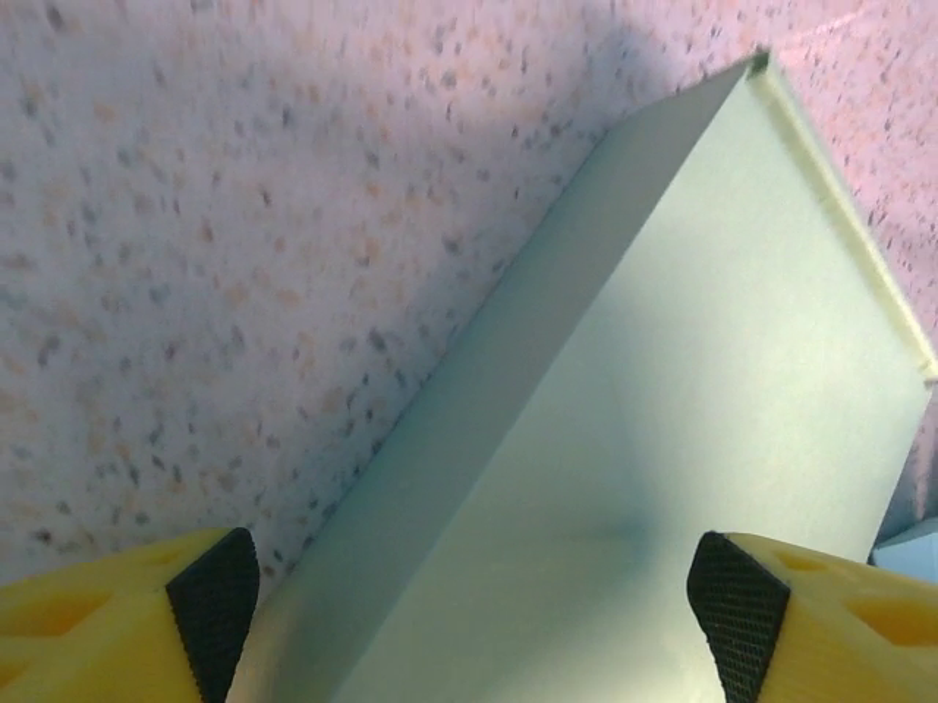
Question: How far forward of the tool tip is the box near column 660, row 410, along the tool axis, in cm?
Answer: 1.9cm

Question: how much do we shift the wrist sideways to center the fingers on the box near column 660, row 410
a) 3.2cm left
b) 3.2cm right
Answer: b

Question: What is the vertical displacement of the box near column 660, row 410 from the gripper axis in the end effector's frame, in cm?
Answer: 1.7cm up

